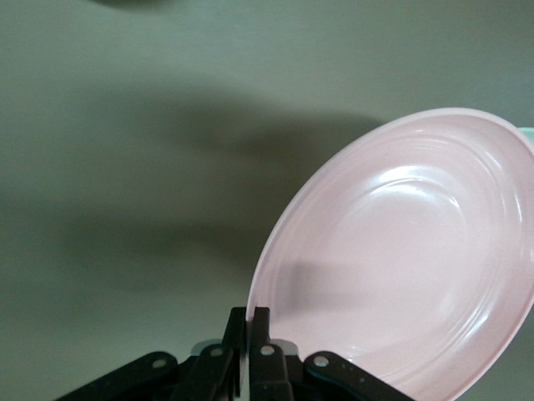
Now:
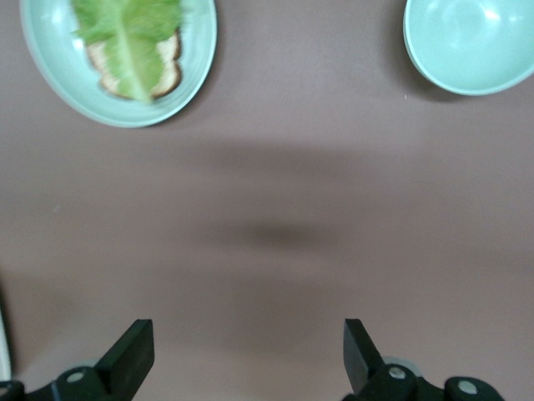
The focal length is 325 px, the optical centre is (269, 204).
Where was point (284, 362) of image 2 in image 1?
out of view
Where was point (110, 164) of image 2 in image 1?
out of view
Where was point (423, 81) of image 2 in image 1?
out of view
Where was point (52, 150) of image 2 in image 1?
out of view
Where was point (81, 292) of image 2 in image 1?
out of view
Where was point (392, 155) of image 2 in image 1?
[30, 85]
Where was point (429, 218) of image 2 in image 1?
[106, 187]
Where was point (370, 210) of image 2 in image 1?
[12, 169]
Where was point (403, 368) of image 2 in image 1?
on the gripper
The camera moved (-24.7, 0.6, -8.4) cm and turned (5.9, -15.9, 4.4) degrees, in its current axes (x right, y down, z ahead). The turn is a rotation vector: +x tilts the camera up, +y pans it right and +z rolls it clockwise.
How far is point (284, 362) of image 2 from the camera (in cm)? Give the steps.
Match in image 1: out of view, so can't triangulate
Depth by eye: about 45.7 cm
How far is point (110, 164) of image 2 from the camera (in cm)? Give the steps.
Match in image 1: out of view, so can't triangulate
Depth by eye: about 39.7 cm
